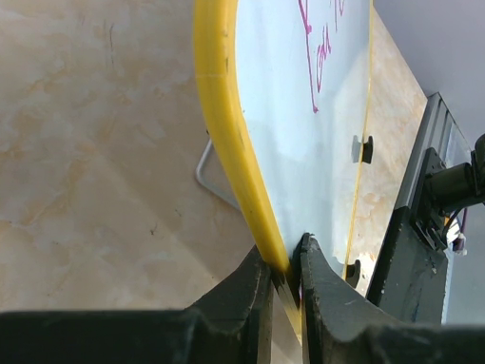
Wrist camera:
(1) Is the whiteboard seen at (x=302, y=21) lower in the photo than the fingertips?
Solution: no
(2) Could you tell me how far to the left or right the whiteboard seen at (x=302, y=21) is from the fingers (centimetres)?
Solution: right by 0.5
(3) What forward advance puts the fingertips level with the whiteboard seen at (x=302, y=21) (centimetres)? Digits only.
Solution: 3.7
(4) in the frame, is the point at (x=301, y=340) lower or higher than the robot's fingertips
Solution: lower
